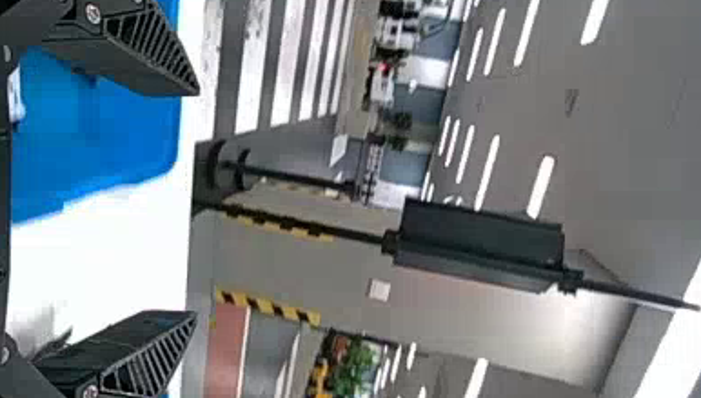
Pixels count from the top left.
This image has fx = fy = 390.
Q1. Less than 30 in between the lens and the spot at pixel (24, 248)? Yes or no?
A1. yes

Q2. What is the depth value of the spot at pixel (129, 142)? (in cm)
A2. roughly 41.9 cm

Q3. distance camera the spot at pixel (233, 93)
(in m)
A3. roughly 2.468 m

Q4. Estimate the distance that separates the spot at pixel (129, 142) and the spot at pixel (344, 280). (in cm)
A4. roughly 228.1 cm

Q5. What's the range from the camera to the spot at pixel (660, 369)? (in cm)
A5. roughly 208.3 cm

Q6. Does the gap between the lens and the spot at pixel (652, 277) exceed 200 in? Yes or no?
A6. no

